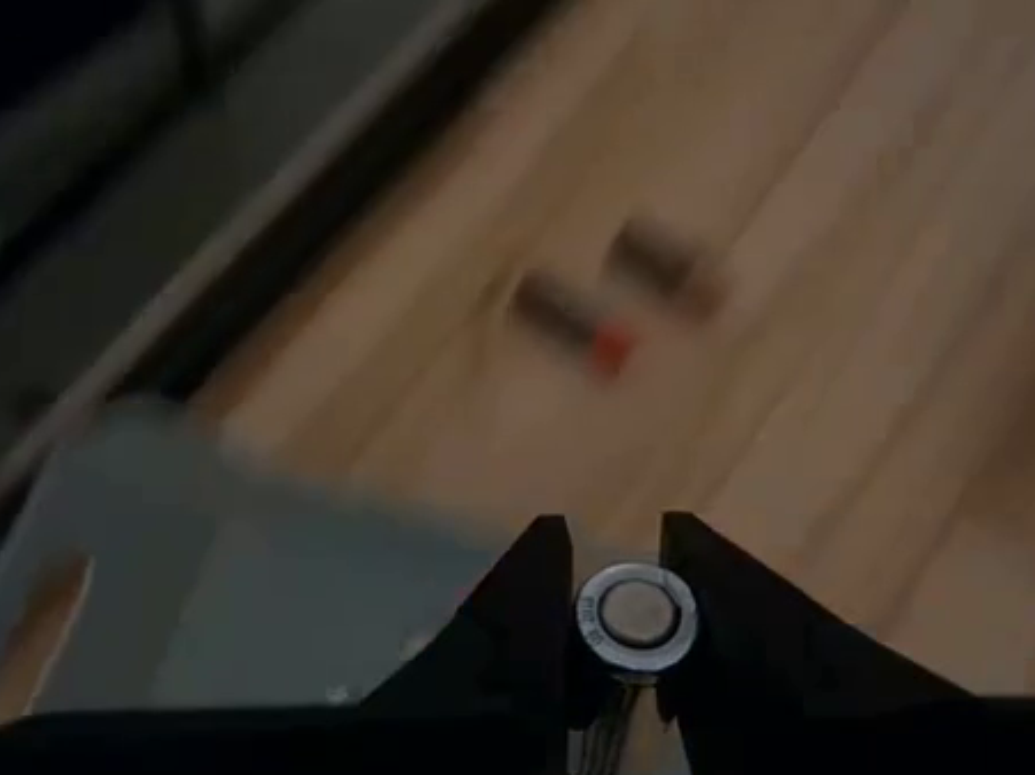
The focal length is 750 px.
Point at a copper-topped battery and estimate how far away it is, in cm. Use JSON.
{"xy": [655, 260], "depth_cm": 29.2}
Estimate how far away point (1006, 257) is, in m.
0.285
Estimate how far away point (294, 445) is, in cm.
27.4
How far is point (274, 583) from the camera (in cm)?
25.7
